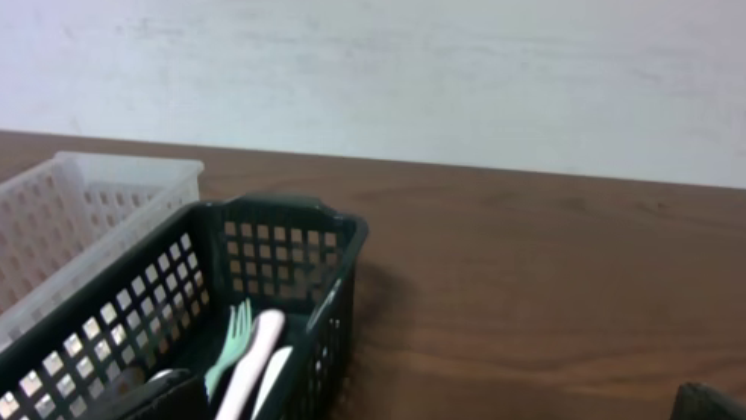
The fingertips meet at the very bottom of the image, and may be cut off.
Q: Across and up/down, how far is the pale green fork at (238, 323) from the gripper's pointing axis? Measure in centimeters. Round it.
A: It's 14 centimeters to the left and 13 centimeters down in the gripper's frame.
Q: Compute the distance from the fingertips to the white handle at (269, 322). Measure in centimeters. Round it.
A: 27 centimeters in a straight line.
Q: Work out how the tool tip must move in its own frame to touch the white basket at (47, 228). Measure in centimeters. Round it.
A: The fingertips will meet the white basket at (47, 228) after a gripper-frame move of 29 centimeters to the left, 7 centimeters down and 25 centimeters forward.
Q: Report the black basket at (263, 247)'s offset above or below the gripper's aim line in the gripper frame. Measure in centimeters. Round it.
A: For the arm to point straight at the black basket at (263, 247), its up/down shift in the tool frame is 9 centimeters down.
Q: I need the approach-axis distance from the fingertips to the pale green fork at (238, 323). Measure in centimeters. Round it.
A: That'd be 21 centimeters.
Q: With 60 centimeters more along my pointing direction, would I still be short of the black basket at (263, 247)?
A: no
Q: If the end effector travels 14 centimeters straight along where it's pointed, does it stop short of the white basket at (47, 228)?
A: yes
